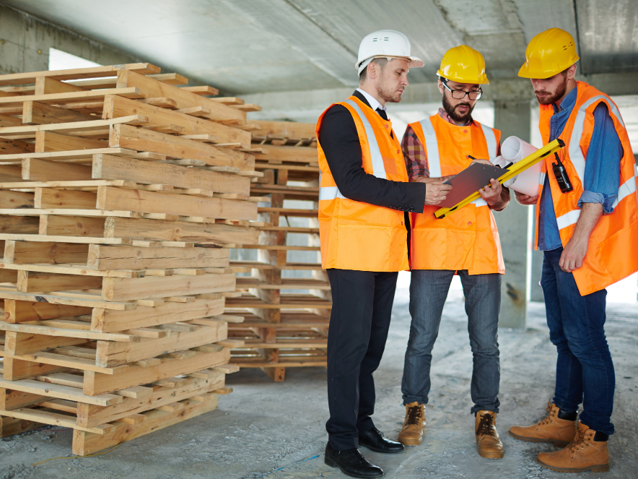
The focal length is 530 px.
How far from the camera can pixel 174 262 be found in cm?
352

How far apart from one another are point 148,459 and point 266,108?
9.07 meters

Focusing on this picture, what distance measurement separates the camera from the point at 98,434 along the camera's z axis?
3104 millimetres

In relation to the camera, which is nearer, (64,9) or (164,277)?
(164,277)

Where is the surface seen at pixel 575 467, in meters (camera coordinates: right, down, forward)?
(1.43, 1.27, 2.94)

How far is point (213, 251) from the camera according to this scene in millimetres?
3845

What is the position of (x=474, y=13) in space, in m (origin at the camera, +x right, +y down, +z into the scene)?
(1.96, -2.85, 6.68)

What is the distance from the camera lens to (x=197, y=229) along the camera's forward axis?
3.67 m

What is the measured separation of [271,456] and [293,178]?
3040 millimetres

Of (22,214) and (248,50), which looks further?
(248,50)

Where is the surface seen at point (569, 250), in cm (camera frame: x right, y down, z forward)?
(137, 6, 290)

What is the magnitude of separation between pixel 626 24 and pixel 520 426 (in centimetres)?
569

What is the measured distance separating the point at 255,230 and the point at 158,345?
46.6 inches

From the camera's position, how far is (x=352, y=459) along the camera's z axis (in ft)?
9.30

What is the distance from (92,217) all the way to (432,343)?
2356 millimetres

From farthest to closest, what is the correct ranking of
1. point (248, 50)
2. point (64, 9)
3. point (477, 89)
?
point (248, 50)
point (64, 9)
point (477, 89)

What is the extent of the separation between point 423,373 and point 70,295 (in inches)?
88.8

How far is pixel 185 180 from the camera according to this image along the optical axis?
11.6 ft

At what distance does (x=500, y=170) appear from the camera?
9.95 ft

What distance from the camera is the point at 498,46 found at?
308 inches

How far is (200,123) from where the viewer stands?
367 centimetres

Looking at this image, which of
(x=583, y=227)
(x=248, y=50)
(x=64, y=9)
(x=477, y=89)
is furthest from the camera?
(x=248, y=50)
